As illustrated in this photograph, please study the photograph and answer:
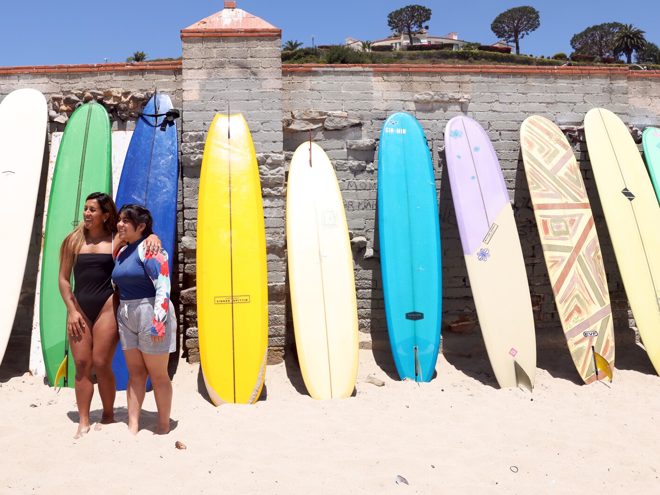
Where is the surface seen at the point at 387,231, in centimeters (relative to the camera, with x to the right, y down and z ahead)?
(42, -12, 379)

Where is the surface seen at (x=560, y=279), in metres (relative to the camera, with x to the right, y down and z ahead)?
(1.66, 0.23, 3.79)

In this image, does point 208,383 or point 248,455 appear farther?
point 208,383

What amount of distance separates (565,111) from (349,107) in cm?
187

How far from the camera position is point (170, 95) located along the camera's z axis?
392 centimetres

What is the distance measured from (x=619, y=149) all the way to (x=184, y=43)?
3605mm

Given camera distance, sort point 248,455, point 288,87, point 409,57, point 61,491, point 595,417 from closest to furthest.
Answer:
point 61,491 < point 248,455 < point 595,417 < point 288,87 < point 409,57

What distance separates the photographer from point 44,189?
3849 millimetres

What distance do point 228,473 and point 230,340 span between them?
1.15m

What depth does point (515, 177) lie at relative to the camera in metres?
4.30

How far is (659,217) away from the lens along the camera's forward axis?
4.14m

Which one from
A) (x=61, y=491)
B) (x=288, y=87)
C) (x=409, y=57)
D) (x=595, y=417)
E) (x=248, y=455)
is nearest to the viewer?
(x=61, y=491)

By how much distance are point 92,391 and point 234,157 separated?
1880 millimetres

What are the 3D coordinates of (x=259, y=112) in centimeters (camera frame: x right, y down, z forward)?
(-54, -103, 378)

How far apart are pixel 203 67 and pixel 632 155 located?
11.5 feet

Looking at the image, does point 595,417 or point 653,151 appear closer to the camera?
point 595,417

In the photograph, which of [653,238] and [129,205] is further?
[653,238]

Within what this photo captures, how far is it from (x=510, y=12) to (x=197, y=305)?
46.0m

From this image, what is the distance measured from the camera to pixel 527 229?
14.1 ft

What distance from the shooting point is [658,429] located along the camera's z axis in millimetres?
2843

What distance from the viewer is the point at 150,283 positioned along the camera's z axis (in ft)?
7.36

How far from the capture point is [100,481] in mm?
1935

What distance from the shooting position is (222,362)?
308cm
